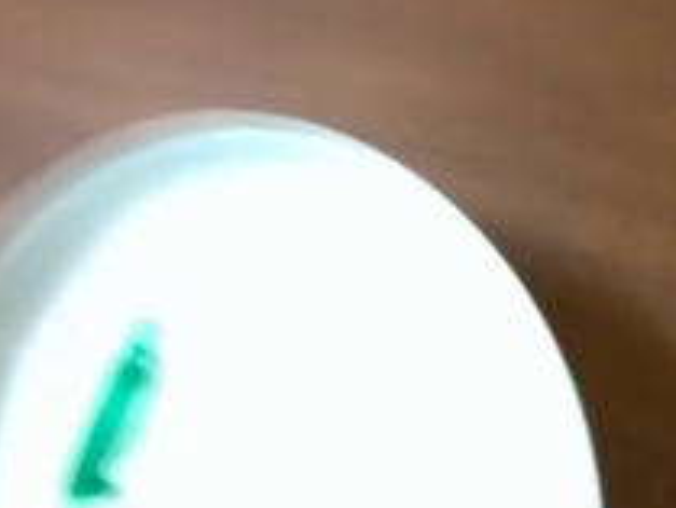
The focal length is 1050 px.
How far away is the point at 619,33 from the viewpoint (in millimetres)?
300

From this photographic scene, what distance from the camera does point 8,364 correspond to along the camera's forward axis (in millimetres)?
333

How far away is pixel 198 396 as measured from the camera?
31.2cm

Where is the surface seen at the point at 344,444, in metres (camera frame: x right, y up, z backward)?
(0.003, -0.052, -0.289)

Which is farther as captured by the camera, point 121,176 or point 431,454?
point 121,176

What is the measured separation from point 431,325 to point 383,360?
0.055 ft

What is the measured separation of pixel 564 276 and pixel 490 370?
0.034 meters

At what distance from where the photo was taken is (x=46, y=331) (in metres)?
0.336

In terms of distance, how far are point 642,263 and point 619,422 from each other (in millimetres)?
43

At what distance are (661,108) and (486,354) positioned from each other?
0.086 meters

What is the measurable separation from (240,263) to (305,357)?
0.037m

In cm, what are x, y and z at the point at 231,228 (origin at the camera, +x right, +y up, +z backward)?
(-3.1, 0.8, -32.3)

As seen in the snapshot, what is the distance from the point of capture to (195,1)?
1.220 feet

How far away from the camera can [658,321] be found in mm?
268

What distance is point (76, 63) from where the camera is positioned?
0.385m

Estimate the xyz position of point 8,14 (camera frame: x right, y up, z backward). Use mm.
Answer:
(-123, 91, -409)

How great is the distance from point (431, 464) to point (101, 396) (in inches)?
4.26

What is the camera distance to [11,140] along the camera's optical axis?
15.15 inches

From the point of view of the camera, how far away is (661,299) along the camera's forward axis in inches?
10.63
